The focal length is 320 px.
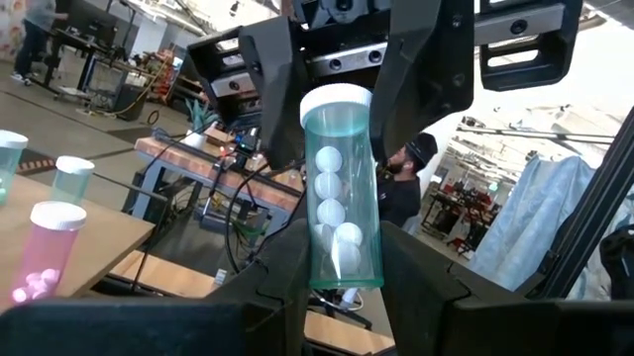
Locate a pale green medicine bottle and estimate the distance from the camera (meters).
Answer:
[342, 199], 0.100 meters

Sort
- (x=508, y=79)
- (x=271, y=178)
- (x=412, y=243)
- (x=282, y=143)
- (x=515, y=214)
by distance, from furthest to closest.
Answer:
(x=515, y=214), (x=271, y=178), (x=508, y=79), (x=282, y=143), (x=412, y=243)

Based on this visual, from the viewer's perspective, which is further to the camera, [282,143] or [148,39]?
[148,39]

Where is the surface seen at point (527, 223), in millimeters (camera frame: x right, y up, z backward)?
(1687, -352, -2575)

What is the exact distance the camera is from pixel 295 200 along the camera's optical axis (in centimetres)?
140.2

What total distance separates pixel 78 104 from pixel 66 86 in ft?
0.946

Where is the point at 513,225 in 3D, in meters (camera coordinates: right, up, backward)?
(1.674, -0.391, -2.740)

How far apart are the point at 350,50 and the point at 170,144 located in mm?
1407

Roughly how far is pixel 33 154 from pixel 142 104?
8.436ft

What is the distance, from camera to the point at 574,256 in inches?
16.69

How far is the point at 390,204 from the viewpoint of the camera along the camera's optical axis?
189.3 cm

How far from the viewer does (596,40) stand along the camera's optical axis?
9.941 ft

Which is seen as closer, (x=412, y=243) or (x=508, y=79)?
(x=412, y=243)

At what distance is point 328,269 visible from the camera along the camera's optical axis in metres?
0.095

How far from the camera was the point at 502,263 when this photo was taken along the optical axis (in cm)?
265.2

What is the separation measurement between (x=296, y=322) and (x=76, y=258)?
263 mm

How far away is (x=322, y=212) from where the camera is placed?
0.100 m

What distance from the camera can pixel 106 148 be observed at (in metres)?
3.353
